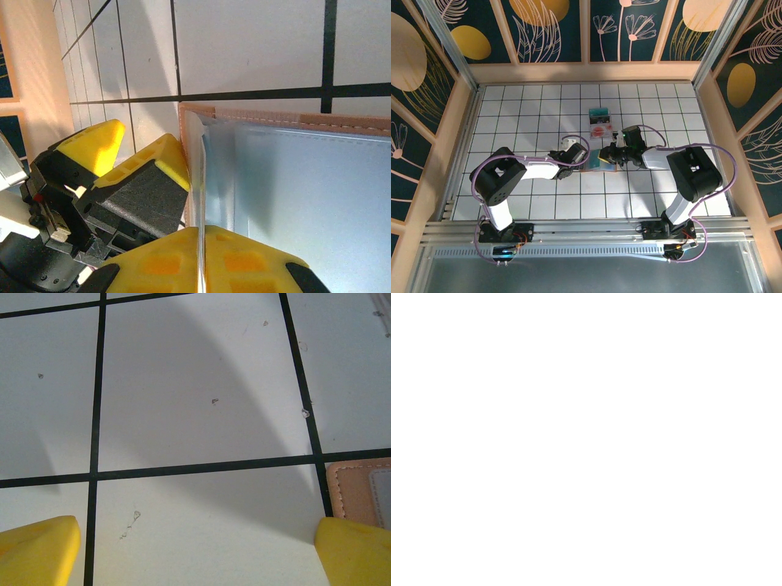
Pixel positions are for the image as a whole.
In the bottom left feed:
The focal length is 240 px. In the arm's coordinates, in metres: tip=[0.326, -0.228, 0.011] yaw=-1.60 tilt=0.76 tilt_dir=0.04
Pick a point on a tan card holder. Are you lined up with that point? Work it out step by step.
Tan card holder: pixel (360, 488)
Going straight down, the gripper lands at: (198, 527)
Offset right in the picture ~ 0.066 m
Offset up in the picture ~ 0.015 m
Picture right, in the arm's axes = (cos(yaw), sin(yaw)) = (cos(-1.60), sin(-1.60)) = (-0.029, -1.000)
Picture up, in the arm's axes = (-sin(yaw), cos(yaw)) = (1.000, -0.029)
Move = offset right * picture right + offset up * picture up = 0.066 * (-0.029, -1.000) + 0.015 * (1.000, -0.029) = (0.013, -0.066) m
New position = tip + move = (0.326, -0.228) + (0.013, -0.066) = (0.339, -0.294) m
Length of the move = sqrt(0.013**2 + (-0.066)**2) = 0.067 m
Lined up (within 0.02 m)? 0.067 >= 0.02, so no
